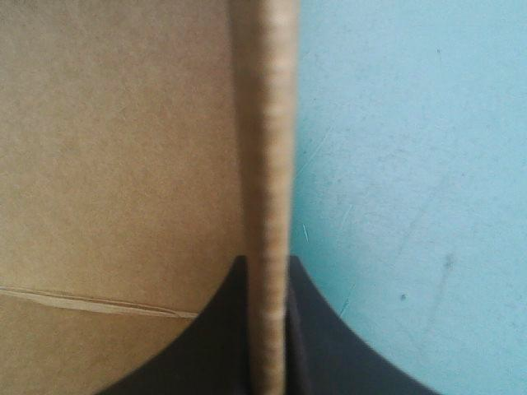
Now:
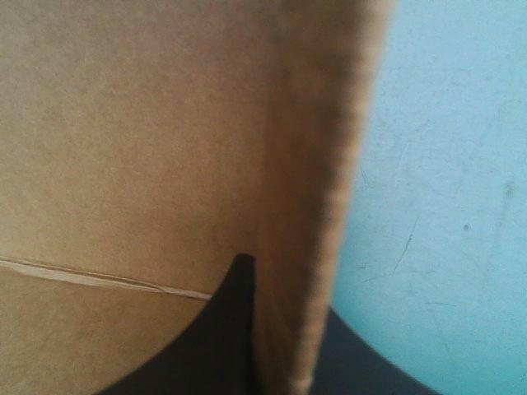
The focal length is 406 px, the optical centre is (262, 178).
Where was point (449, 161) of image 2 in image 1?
[390, 227]
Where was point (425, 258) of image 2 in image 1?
[359, 326]
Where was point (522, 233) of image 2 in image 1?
[459, 308]
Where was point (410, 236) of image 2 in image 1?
[346, 301]
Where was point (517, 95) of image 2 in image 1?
[461, 167]
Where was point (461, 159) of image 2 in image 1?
[402, 226]
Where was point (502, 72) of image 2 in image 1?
[448, 143]
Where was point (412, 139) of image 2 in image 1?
[355, 201]
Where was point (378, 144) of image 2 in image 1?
[321, 203]
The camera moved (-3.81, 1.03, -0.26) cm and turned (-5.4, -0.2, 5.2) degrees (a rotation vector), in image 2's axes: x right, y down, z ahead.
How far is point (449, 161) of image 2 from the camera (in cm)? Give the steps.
Same point in image 1: (390, 227)
Lens distortion: small
Without the rotation = (390, 227) rotated by (5.4, 0.2, -5.2) degrees = (393, 177)
Shift in x = 393 − 449 = -56 px
Pixels from centre = 393 − 262 = 131 px
Depth = (focal length × move right − pixels from centre × move ahead) ÷ shift = (406 × (-3.81) − 131 × (-0.26)) ÷ (-56) = (-1546.86 − (-34.06)) ÷ (-56) = -1512.8 ÷ (-56) = 27.0 cm
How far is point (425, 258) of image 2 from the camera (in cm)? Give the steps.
Same point in image 1: (359, 326)
Lens distortion: small
Without the rotation = (359, 326) rotated by (5.4, 0.2, -5.2) degrees = (369, 275)
Shift in x = 369 − 425 = -56 px
Pixels from centre = 369 − 262 = 107 px
Depth = (focal length × move right − pixels from centre × move ahead) ÷ shift = (406 × (-3.81) − 107 × (-0.26)) ÷ (-56) = (-1546.86 − (-27.82)) ÷ (-56) = -1519.04 ÷ (-56) = 27.1 cm
